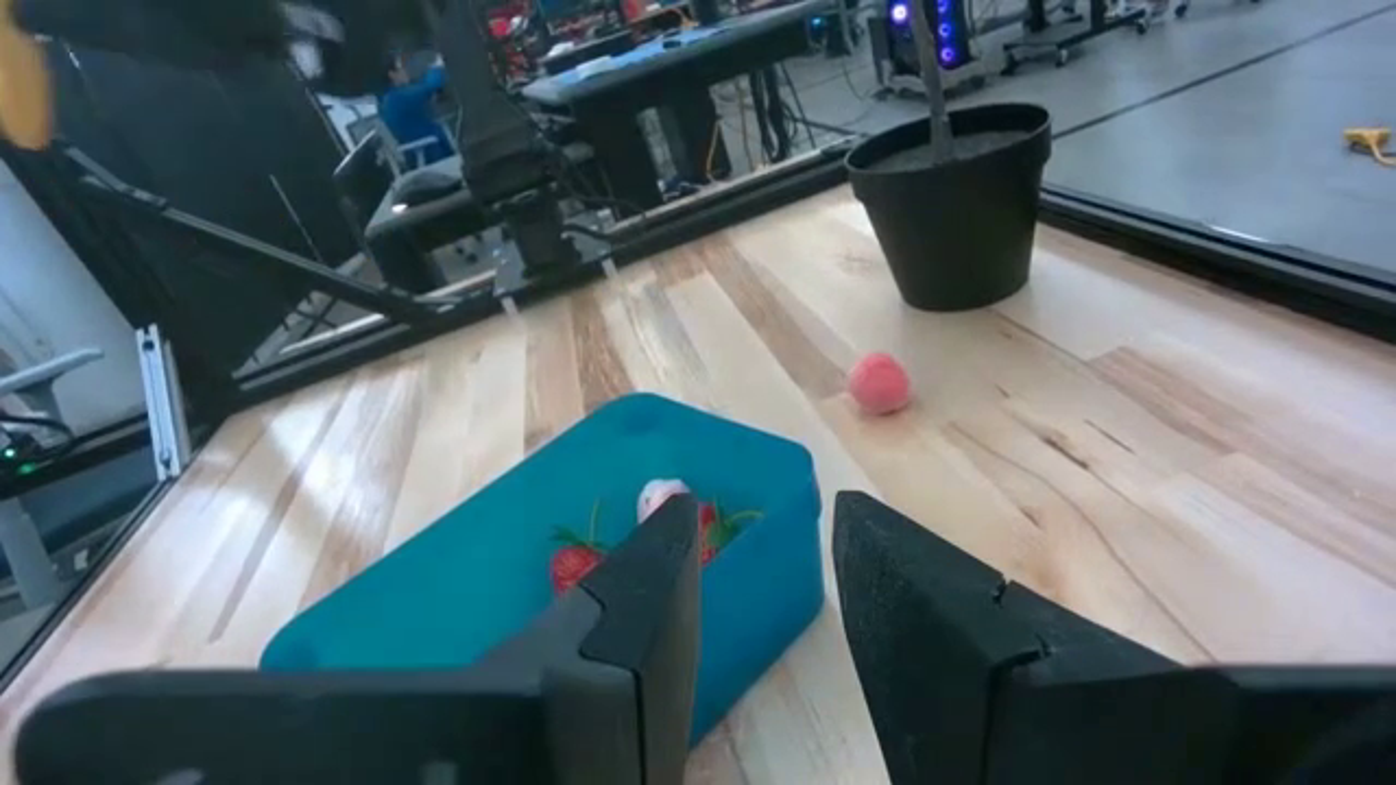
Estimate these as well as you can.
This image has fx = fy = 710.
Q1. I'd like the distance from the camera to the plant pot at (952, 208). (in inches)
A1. About 15.8 in.

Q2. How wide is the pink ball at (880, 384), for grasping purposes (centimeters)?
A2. Just about 3.1 cm.

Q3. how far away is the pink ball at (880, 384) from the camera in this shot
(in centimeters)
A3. 37.4 cm or so.

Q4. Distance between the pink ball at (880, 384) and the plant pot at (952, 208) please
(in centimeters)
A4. The distance is about 11.5 cm.

